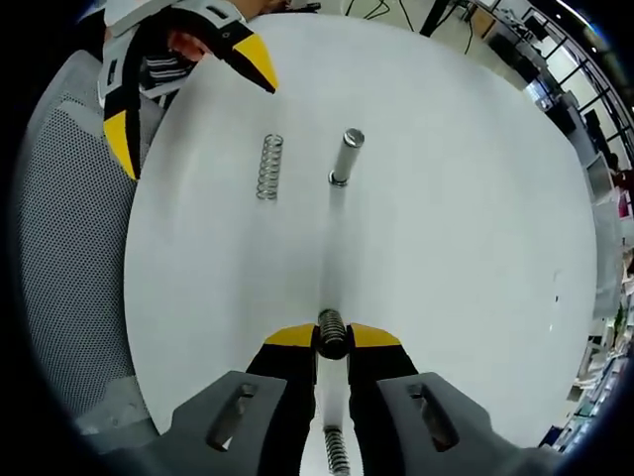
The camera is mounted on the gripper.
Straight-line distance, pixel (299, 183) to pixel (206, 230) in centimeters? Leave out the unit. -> 8.1
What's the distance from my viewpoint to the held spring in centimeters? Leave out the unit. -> 11.0
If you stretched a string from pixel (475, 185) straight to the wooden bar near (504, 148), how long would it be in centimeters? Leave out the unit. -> not in this picture
